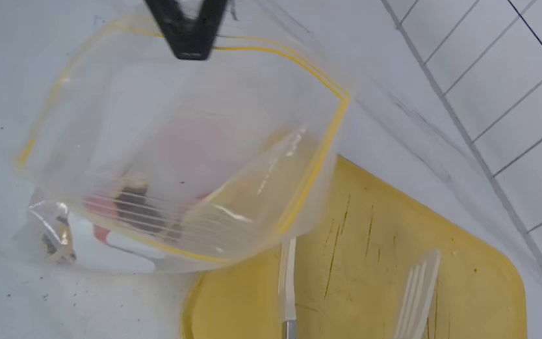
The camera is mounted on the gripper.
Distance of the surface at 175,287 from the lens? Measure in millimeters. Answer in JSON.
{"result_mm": 338}

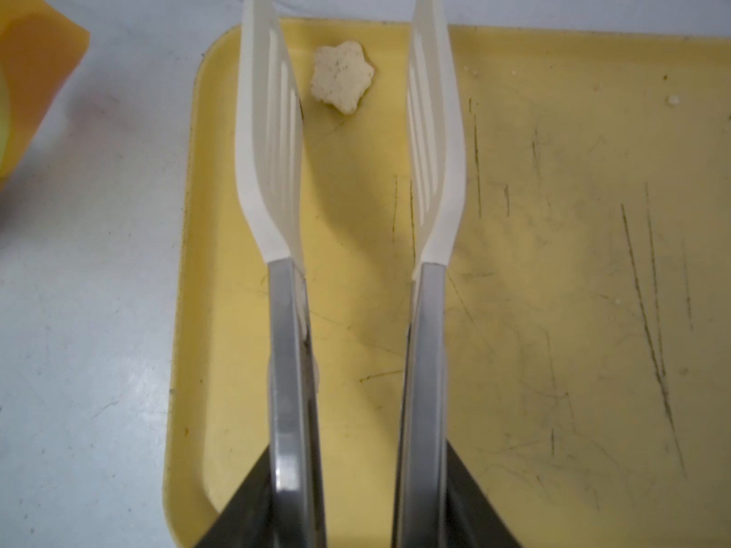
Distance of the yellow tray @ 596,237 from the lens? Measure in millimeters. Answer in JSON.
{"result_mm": 146}

